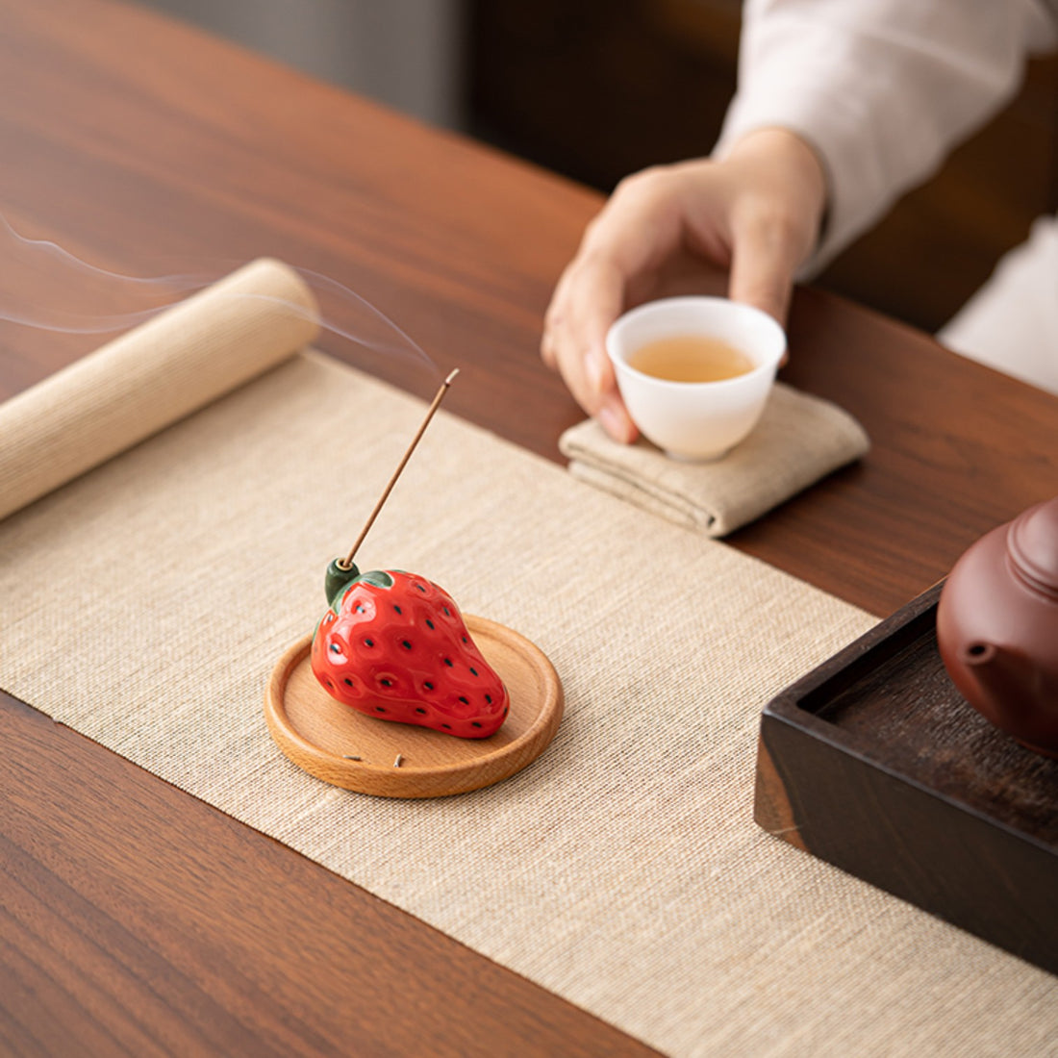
A gripper closing on the white ceramic teacup needs an opening of about 0.064 m.
Between the folded linen cloth and the strawberry incense holder, the one that lies farther from the camera is the folded linen cloth.
From one end to the other, the red ceramic strawberry is roughly 0.067 m.
The estimated width of the incense stick is 0.002 m.
